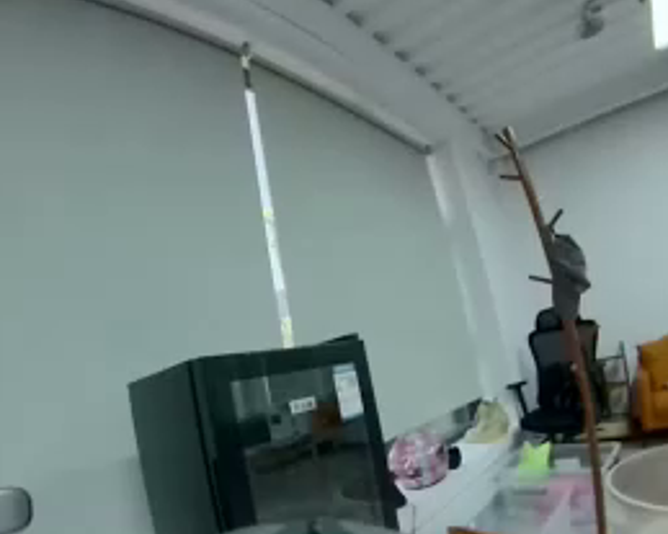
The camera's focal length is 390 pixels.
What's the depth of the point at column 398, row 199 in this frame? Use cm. 249.5 cm.
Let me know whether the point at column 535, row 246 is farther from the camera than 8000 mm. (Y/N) N.
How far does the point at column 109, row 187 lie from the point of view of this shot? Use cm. 113.4 cm.
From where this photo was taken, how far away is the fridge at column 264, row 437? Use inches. 22.5 in.
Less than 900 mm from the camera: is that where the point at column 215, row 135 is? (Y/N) N.
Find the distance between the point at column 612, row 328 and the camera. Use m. 2.840 m.
